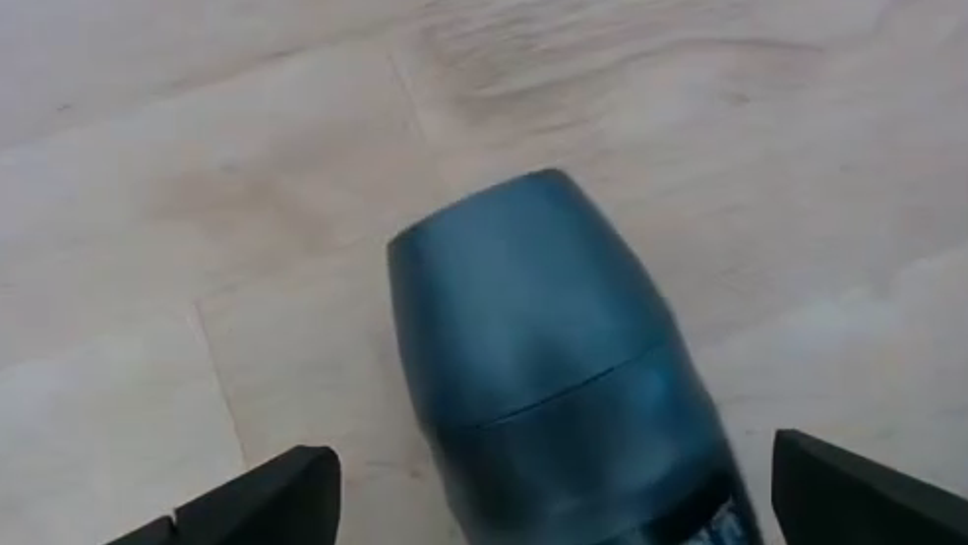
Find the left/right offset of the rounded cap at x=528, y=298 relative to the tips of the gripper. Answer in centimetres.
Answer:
left: 0.6
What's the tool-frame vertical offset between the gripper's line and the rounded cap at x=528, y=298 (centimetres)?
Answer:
up: 3.3
